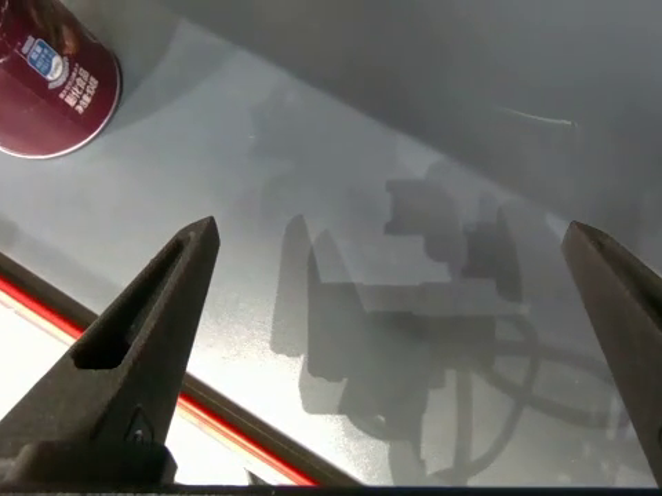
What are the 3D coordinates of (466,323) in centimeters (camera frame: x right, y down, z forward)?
(6.1, 3.4, 19.5)

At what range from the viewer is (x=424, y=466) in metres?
0.182

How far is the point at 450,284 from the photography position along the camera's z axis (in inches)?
7.88

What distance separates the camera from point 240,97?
231 mm

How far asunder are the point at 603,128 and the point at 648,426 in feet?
0.587

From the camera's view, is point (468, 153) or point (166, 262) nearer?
point (166, 262)

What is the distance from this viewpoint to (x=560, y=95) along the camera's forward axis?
22.0cm

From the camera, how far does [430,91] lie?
0.739 ft

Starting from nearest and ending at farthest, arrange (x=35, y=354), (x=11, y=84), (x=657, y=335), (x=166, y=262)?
(x=657, y=335) < (x=166, y=262) < (x=11, y=84) < (x=35, y=354)

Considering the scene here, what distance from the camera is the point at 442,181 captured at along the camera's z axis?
0.213 meters

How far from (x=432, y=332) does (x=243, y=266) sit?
90 mm

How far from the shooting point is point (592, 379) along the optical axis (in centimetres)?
18.6

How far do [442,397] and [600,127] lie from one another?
6.08 inches

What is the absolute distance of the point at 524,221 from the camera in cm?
20.5

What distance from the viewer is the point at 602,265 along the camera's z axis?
0.099 m

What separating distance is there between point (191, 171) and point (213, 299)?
6.4cm

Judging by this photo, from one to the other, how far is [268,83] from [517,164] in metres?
0.132

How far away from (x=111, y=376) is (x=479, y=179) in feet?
0.599

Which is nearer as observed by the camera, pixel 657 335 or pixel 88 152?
pixel 657 335

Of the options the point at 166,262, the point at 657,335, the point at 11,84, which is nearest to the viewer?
the point at 657,335

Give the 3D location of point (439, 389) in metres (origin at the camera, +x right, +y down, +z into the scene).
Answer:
(0.047, 0.061, 0.189)

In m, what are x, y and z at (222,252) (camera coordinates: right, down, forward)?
(-0.049, 0.002, 0.210)
